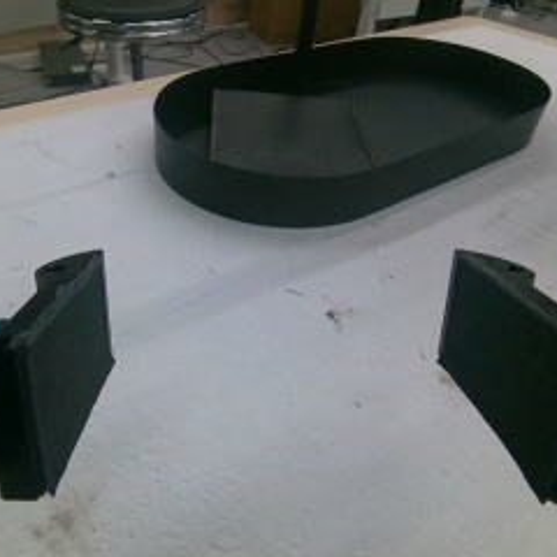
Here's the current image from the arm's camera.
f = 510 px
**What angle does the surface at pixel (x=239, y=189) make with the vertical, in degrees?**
2

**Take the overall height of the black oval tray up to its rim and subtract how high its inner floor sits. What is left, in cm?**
2.9

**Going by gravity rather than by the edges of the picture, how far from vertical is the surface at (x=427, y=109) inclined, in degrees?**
90

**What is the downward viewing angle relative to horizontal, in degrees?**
41

